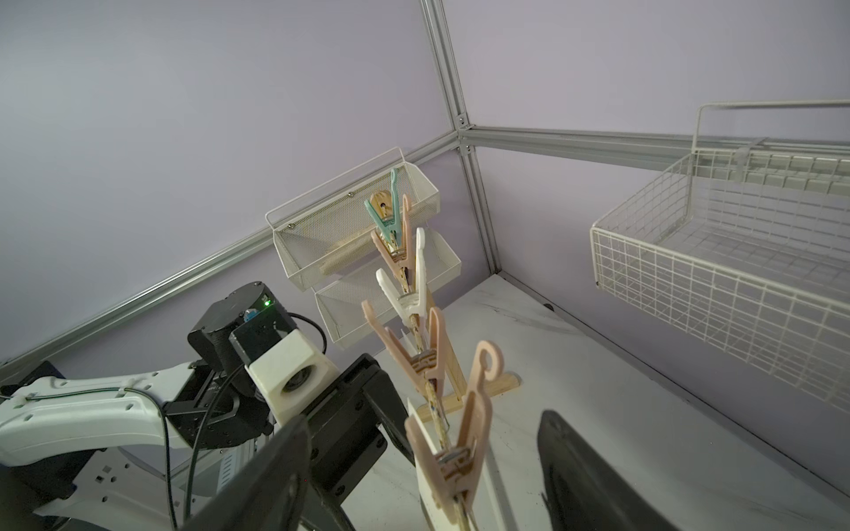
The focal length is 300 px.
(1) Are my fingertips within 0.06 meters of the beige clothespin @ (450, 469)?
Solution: yes
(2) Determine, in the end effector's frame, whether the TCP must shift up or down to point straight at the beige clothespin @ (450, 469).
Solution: down
